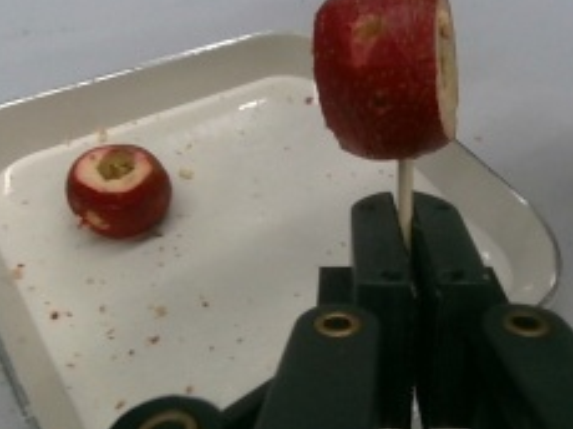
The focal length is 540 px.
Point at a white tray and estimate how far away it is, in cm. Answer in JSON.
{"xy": [128, 322], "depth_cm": 14.7}
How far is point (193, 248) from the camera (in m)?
0.17
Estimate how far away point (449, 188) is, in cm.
19.7
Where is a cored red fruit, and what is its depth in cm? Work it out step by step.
Location: (118, 185)
Edge pixels: (66, 192), (170, 192)
Apparent size = 170 − 66 = 104 px
Actual size ≈ 2.9 cm
Depth = focal length × actual size ÷ apparent size = 540 × 2.9 ÷ 104 = 15.1 cm
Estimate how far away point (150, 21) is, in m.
0.25
